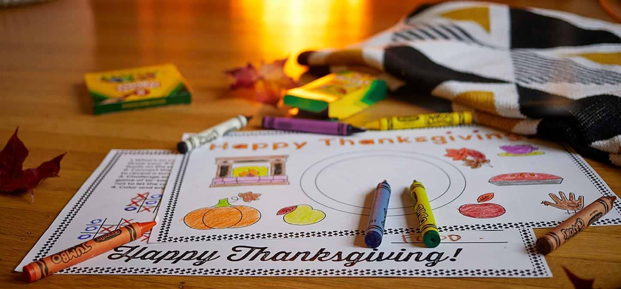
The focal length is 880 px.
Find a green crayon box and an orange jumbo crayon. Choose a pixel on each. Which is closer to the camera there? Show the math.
Green crayon box: pixel (137, 88), depth ≈ 76.4 cm
Orange jumbo crayon: pixel (85, 250), depth ≈ 52.6 cm
Depths: 52.6 < 76.4
Closer: orange jumbo crayon
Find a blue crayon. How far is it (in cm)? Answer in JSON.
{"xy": [378, 215], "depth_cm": 54.8}
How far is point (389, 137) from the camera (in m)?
0.680
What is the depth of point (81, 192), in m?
0.602
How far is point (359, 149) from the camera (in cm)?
66.0
